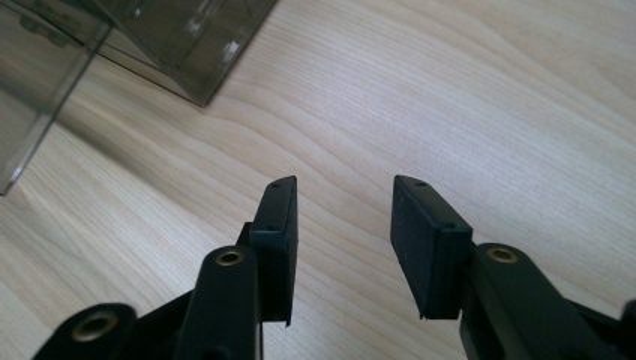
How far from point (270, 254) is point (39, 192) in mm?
206

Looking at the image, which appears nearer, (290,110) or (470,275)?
(470,275)

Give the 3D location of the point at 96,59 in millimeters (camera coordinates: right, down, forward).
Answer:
(-150, -82, 220)

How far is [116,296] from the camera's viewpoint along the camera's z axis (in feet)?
0.578

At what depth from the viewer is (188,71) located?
0.167m

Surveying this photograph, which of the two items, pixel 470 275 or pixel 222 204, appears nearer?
pixel 470 275

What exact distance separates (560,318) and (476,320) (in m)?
0.018

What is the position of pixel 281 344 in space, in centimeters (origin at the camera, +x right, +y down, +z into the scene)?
(-1.8, 8.0, 15.7)

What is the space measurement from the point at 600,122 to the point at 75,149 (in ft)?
0.973

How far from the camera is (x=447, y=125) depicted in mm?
172

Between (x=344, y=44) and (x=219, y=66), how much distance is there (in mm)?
74

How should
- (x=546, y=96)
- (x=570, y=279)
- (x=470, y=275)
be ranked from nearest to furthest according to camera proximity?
1. (x=470, y=275)
2. (x=570, y=279)
3. (x=546, y=96)

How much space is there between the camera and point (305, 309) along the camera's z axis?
159 millimetres

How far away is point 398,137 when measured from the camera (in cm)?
17.4

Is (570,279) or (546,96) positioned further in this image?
(546,96)

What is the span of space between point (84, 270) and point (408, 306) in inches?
6.97

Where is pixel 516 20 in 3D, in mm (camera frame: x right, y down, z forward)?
(112, -89, 181)

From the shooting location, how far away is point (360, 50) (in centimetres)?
19.1

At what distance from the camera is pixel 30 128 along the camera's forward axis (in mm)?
213

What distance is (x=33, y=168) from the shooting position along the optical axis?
0.674 ft

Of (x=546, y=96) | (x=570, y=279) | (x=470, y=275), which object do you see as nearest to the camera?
(x=470, y=275)

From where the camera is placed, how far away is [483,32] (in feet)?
0.598

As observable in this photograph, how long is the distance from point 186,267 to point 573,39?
0.790 feet
